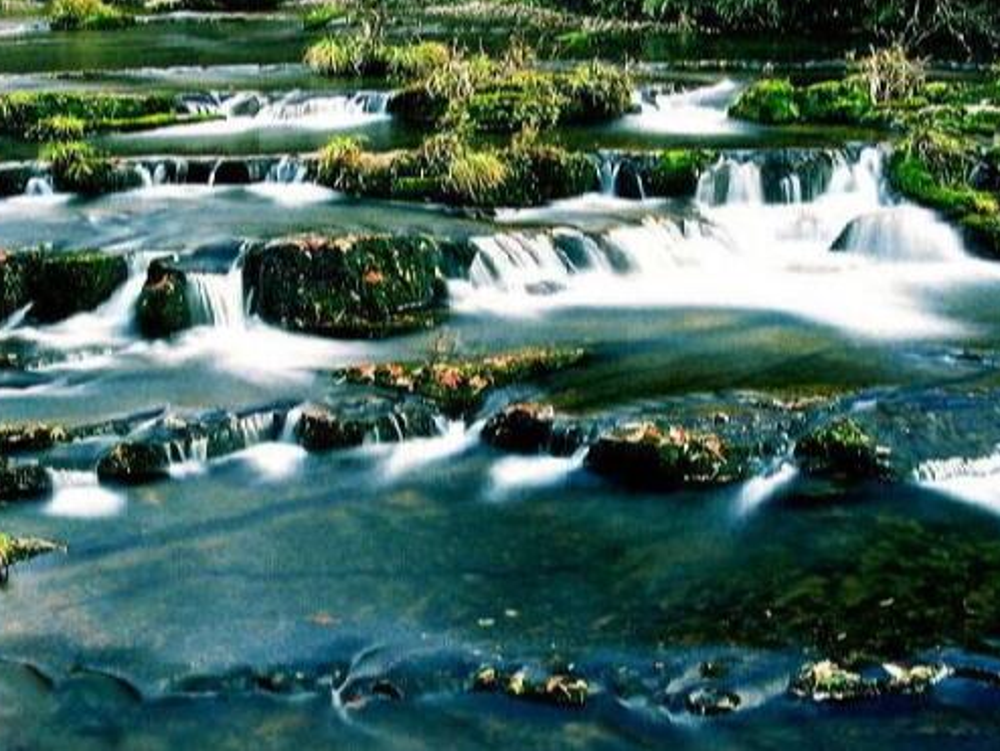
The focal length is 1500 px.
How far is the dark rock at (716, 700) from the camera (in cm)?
694.5
